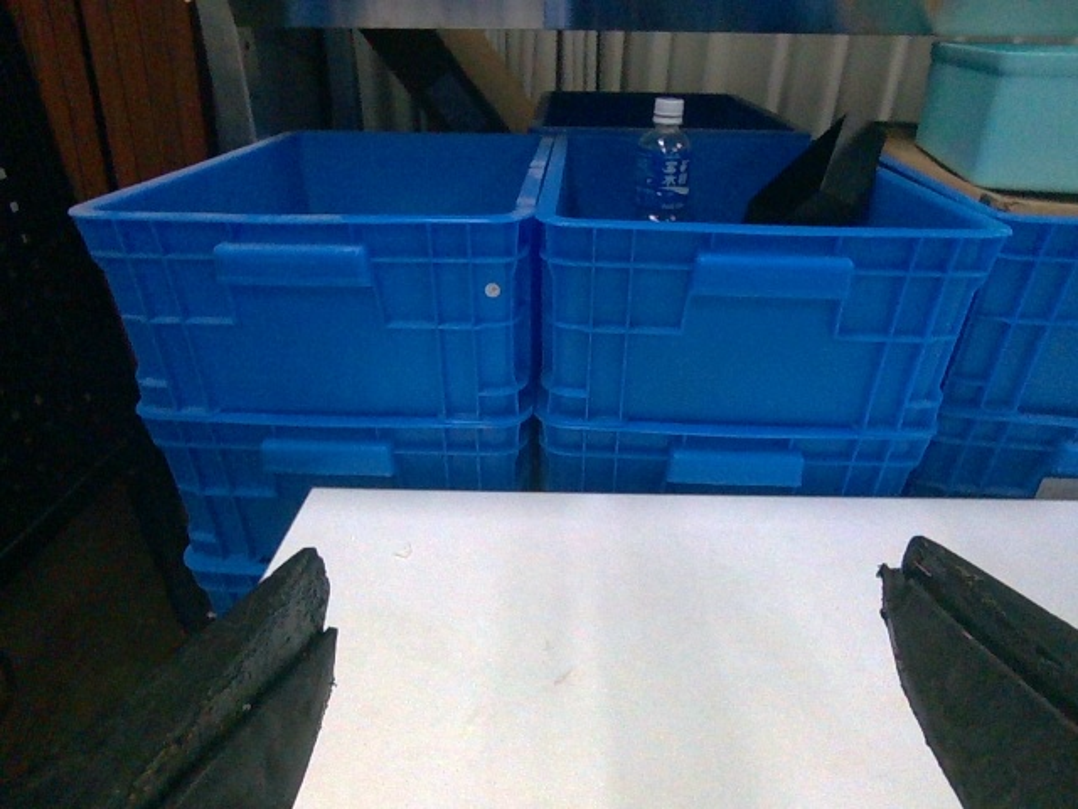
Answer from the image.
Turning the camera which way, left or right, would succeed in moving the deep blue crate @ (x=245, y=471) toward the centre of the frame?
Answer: Left.
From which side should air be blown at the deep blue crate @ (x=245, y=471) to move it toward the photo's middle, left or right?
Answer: Left.
